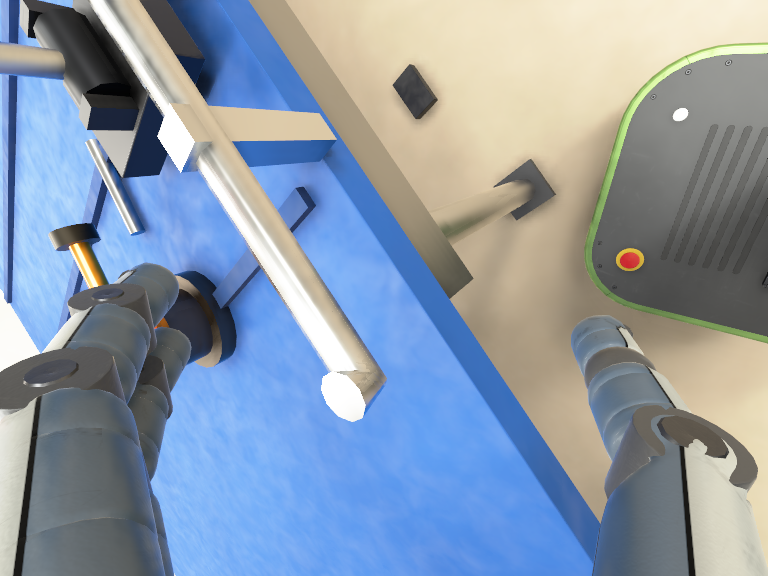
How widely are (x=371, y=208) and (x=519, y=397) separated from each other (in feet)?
3.71

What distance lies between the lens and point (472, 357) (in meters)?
0.37

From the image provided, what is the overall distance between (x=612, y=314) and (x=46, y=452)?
3.973 ft

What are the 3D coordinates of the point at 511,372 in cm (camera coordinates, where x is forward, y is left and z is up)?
(127.6, -43.6, -28.9)

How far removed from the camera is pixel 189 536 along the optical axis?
1009mm

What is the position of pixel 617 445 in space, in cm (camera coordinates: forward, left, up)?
(8.4, -5.3, -3.6)

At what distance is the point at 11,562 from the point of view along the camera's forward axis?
0.04 m

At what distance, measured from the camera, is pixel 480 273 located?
4.009ft

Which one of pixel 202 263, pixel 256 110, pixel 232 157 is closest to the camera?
pixel 232 157

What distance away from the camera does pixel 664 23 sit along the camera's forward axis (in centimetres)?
80.6

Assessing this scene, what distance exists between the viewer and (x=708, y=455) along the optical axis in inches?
2.69

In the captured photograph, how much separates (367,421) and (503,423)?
0.552 ft

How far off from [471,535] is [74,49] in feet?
2.10

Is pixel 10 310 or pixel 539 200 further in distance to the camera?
pixel 10 310

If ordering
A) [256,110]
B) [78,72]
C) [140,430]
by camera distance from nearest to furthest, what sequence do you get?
1. [140,430]
2. [256,110]
3. [78,72]

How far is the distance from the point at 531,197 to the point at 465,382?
0.81 metres

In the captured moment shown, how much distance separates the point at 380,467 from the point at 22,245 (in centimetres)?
113.9

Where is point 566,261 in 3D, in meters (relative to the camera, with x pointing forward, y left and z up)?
(1.067, -0.522, 0.076)

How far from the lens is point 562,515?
13.49 inches

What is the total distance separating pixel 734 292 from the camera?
27.03 inches

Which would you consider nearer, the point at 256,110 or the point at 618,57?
the point at 256,110

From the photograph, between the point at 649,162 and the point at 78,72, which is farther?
the point at 649,162

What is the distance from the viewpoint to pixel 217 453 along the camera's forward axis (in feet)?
2.38
